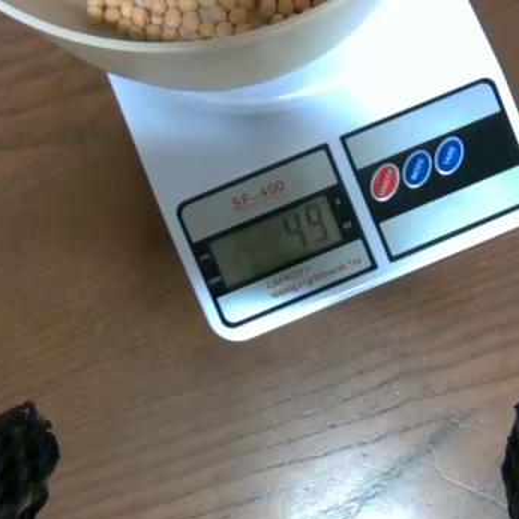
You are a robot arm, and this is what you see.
[request] What distance along the pointing axis separates the jaws from the scale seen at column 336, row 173? A rough figure will do.
[reply] Approximately 12 cm.
[request] how far left or right do the fingers have to go to be in line with the scale
A rough figure will do.
[reply] 2 cm right.
[request] In the picture from the camera on the wrist, what's the up/down difference between the scale and the gripper's direction line? A rough figure will do.
[reply] 2 cm up.
[request] Does the direction the gripper faces take it within 4 cm of the bowl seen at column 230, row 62?
[reply] No.
[request] What is the distance between the camera and the bowl? A rough figure will do.
[reply] Approximately 13 cm.
